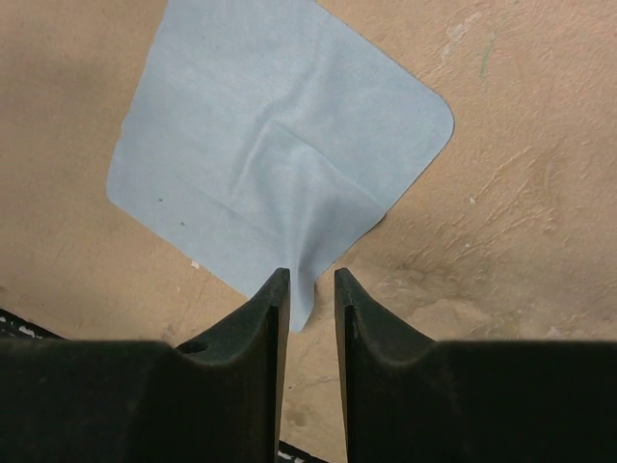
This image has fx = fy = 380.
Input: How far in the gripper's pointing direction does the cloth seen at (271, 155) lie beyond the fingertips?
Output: Roughly 2.3 in
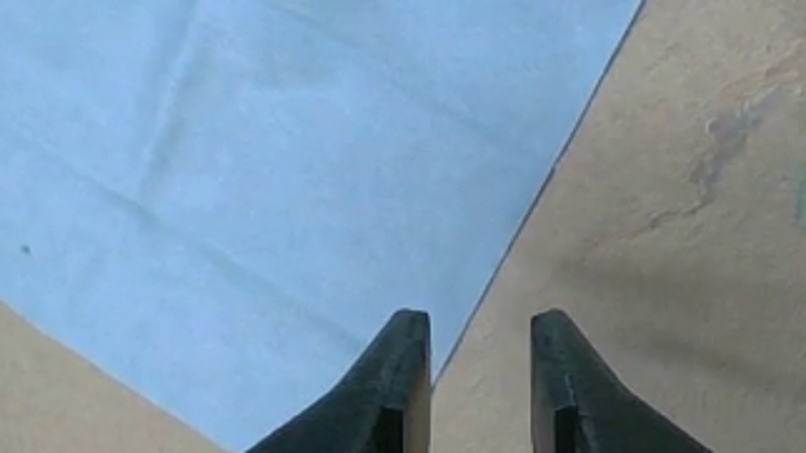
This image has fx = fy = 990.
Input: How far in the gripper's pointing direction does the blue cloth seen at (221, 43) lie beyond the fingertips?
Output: Roughly 2.1 in
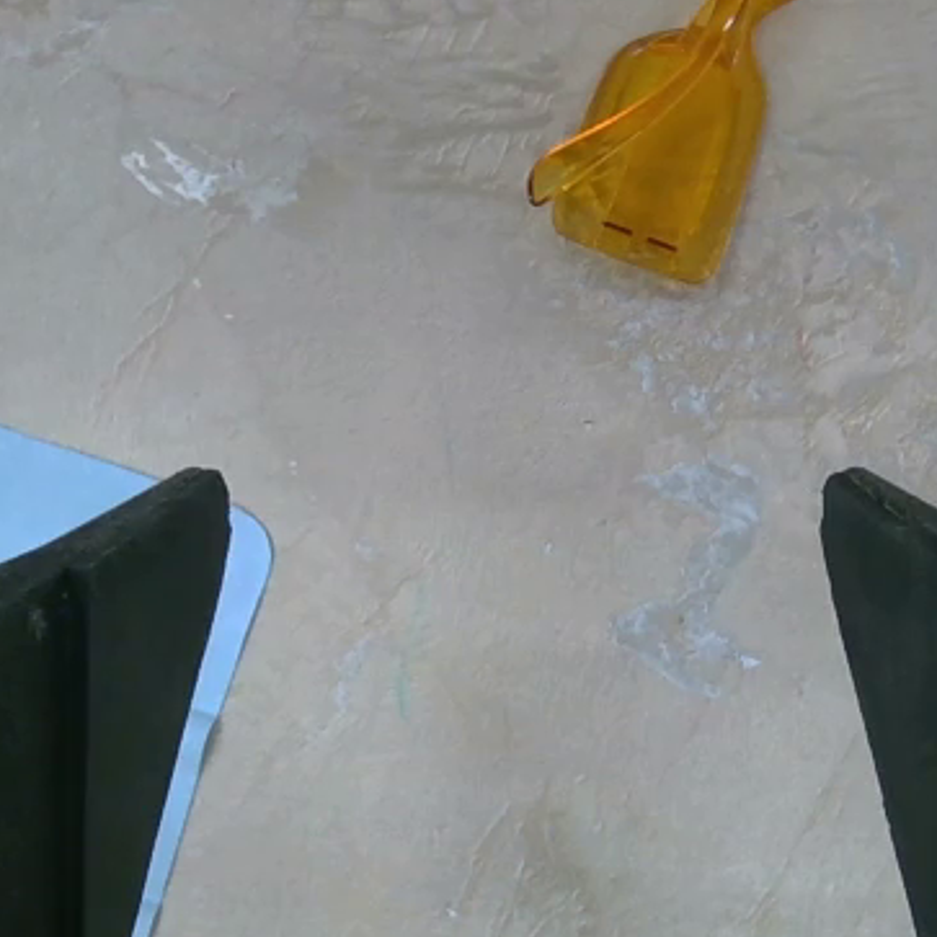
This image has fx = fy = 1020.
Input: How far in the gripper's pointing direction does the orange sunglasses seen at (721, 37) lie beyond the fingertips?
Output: Roughly 5.9 in
